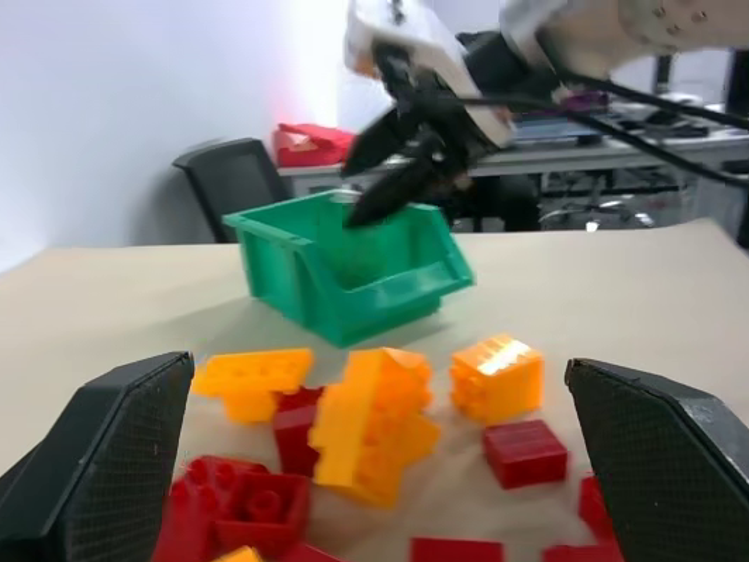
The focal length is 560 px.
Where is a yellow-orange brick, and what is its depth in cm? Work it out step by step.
Pixel: (497, 373)
Opposite edges: (450, 396), (543, 362)
Size in pixels = √((543 - 450)² + (396 - 362)²) = 99 px
Actual size ≈ 5.8 cm
Depth = focal length · actual size / size in pixels = 560 · 5.8 / 99 = 32.8 cm
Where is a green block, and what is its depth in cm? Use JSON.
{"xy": [387, 282], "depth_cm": 45.6}
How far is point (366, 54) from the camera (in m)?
0.29
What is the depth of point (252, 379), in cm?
33.5
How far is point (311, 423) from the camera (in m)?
0.29
